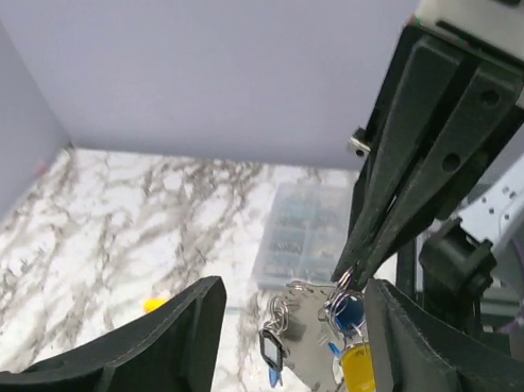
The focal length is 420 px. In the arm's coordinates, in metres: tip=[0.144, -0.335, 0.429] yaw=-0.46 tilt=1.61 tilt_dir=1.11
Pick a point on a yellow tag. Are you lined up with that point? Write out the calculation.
Yellow tag: pixel (357, 365)
Spot straight below the gripper: below the image
Error right in the image ~ 0.028 m
Error up in the image ~ 0.014 m
Image right, in the arm's axes = (cos(yaw), sin(yaw)) = (cos(-0.46), sin(-0.46)) = (0.896, -0.444)
Image up, in the arm's axes = (-sin(yaw), cos(yaw)) = (0.444, 0.896)
Move = error right * image right + error up * image up = 0.028 * (0.896, -0.444) + 0.014 * (0.444, 0.896) = (0.031, 0.000) m
Target = tip + move = (0.144, -0.335) + (0.031, 0.000) = (0.175, -0.335) m
Length of the move = sqrt(0.031**2 + 0.000**2) = 0.031 m
Lined up (within 0.02 m)? 0.031 >= 0.02, so no
